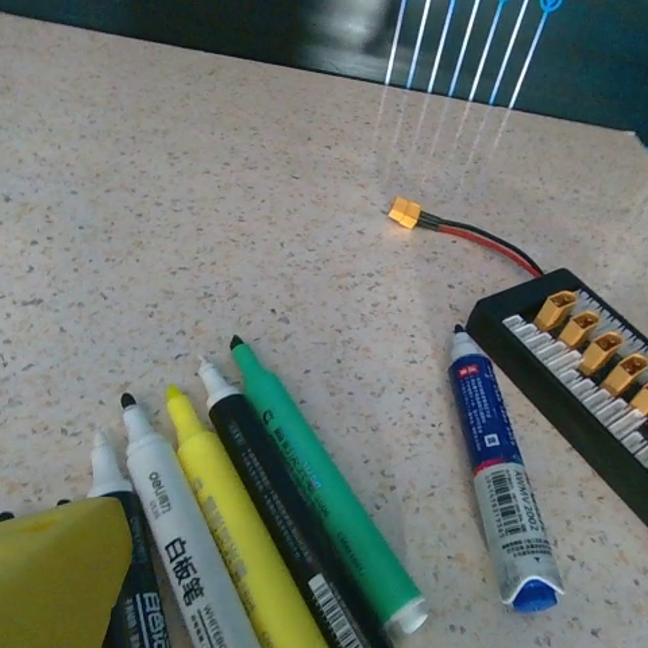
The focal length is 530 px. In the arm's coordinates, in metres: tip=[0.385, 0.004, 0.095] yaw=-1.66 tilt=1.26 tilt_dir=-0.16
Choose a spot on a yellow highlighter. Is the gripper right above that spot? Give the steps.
Yellow highlighter: pixel (280, 617)
Where the gripper would land: (336, 640)
Offset right in the image ≈ -0.015 m
Offset up in the image ≈ 0.005 m
Image right, in the arm's axes = (cos(yaw), sin(yaw)) = (cos(-1.66), sin(-1.66)) = (-0.089, -0.996)
Image up, in the arm's axes = (-sin(yaw), cos(yaw)) = (0.996, -0.089)
Move = offset right × image right + offset up × image up = -0.015 × (-0.089, -0.996) + 0.005 × (0.996, -0.089) = (0.006, 0.014) m
Target = tip + move = (0.385, 0.004) + (0.006, 0.014) = (0.391, 0.018) m
Distance to move = √(0.006² + 0.014²) = 0.015 m
Lined up (within 0.02 m)? 0.015 < 0.02, so yes
